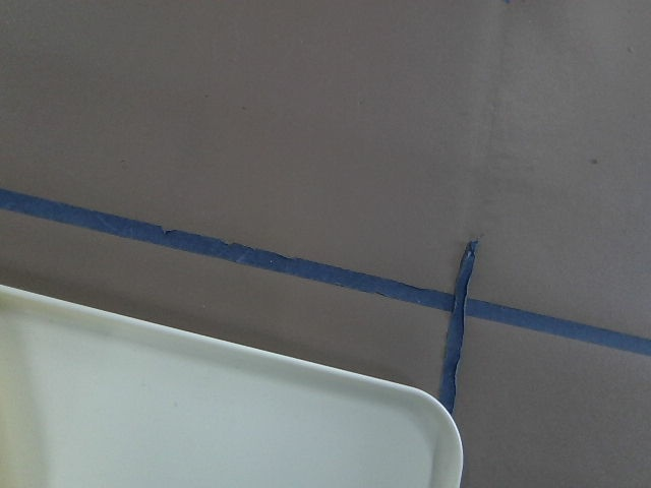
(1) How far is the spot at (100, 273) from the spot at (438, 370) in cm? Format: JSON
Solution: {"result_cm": 18.5}
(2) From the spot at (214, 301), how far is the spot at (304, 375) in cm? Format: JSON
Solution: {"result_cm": 6.0}
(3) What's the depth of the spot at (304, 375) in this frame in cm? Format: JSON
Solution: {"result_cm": 24.2}
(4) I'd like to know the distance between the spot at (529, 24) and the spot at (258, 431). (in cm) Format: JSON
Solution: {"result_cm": 30.4}
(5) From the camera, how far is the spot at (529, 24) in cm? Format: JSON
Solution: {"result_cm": 31.4}
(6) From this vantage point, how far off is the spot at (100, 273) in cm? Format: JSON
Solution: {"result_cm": 23.7}
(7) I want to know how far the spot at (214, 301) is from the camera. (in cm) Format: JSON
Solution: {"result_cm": 24.5}
